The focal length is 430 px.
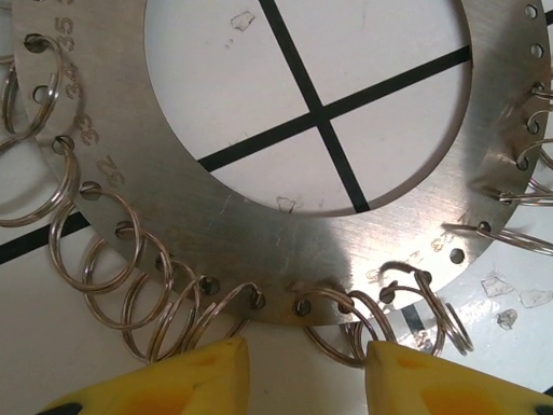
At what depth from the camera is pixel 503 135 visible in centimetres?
11.7

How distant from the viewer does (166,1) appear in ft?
0.347

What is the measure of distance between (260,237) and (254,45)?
4.9 cm

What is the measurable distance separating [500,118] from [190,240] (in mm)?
92

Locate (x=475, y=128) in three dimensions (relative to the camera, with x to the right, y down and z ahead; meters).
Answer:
(0.056, -0.022, 0.116)

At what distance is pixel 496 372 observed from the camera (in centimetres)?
11.6

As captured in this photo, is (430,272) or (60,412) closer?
(60,412)

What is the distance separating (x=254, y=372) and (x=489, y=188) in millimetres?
80

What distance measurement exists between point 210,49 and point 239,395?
0.264 ft

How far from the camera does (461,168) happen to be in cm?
11.5

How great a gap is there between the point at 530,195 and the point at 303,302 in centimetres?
7.3

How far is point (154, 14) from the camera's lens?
0.105 m

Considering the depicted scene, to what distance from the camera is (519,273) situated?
0.388ft

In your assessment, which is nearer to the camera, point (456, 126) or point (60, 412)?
point (60, 412)

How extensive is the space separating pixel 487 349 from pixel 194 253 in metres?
0.085

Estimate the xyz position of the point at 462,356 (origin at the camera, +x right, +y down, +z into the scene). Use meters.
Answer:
(0.051, 0.041, 0.114)

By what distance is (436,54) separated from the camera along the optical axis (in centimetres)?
11.7

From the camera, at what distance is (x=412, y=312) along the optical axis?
11.2cm

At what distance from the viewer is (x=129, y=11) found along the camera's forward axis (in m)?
0.103

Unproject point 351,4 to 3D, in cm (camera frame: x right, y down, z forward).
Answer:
(2.1, -5.5, 11.4)
